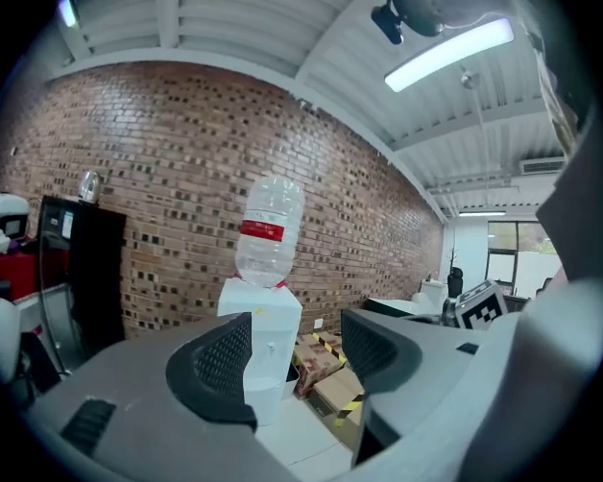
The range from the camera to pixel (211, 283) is 33.2 inches.
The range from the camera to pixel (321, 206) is 47.7 inches.
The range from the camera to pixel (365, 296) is 62.0 inches.
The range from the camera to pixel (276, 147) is 39.1 inches.
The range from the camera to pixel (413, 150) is 72.8 inches.
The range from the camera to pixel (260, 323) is 18.1 inches.
